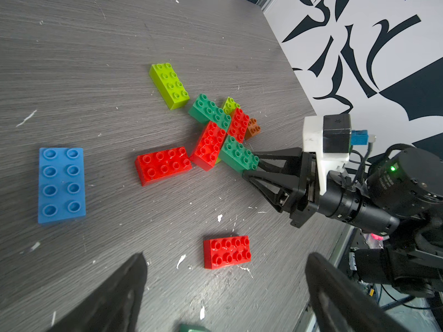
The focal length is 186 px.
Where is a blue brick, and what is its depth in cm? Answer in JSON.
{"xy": [61, 184], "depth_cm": 16.8}
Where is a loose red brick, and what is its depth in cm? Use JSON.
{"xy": [227, 252], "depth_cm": 24.2}
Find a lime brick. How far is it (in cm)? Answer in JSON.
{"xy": [170, 84], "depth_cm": 28.2}
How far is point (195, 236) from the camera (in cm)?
24.4
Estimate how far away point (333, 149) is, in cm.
20.3
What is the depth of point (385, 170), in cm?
22.0
